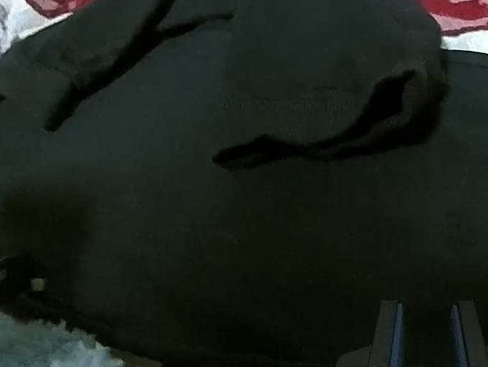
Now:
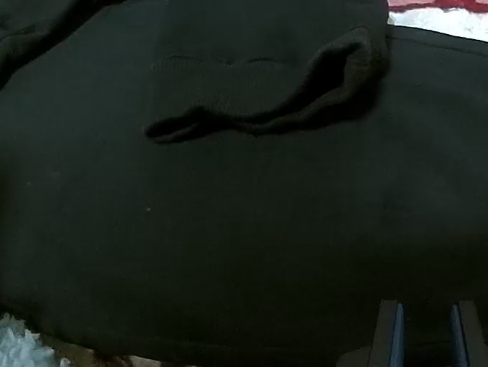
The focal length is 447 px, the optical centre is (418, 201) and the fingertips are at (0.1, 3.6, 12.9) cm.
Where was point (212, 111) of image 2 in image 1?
[278, 139]
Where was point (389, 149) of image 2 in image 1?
[454, 171]
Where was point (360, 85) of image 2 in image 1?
[419, 111]
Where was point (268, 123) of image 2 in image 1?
[332, 149]
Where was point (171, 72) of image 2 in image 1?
[238, 101]
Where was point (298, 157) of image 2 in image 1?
[364, 181]
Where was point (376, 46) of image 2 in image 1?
[432, 72]
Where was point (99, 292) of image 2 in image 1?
[175, 310]
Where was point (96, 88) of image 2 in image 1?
[164, 116]
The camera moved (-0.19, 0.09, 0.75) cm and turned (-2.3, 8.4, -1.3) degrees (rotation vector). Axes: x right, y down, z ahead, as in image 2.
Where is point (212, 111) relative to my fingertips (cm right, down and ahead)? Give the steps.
Same point in image 1: (278, 139)
Lens distortion: too large to triangulate
Depth ≈ 16.6 cm
Right of the camera ≈ -8.4 cm
Down from the camera ≈ -3.7 cm
Offset = (right, down, depth) - fingertips = (-8.4, -3.7, 16.6) - (0.1, 3.6, 12.9) = (-8.5, -7.3, 3.7) cm
Between the fingers? no
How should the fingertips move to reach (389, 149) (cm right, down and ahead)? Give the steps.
Same point in image 1: (454, 171)
Lens distortion: small
Corrected for the turn = (454, 171) rotated by (2.3, -8.4, 1.3) degrees = (389, 153)
Disparity in y = 153 - 149 = 4 px, too small to triangulate
Depth ≈ 17.6 cm
Right of the camera = (x - centre x) · depth / focal length = (389 - 418) · 17.6 / 447 = -1.1 cm
Down from the camera = (y - centre y) · depth / focal length = (149 - 201) · 17.6 / 447 = -2.0 cm
Offset = (right, down, depth) - fingertips = (-1.1, -2.0, 17.6) - (0.1, 3.6, 12.9) = (-1.2, -5.6, 4.7) cm
Between the fingers? no
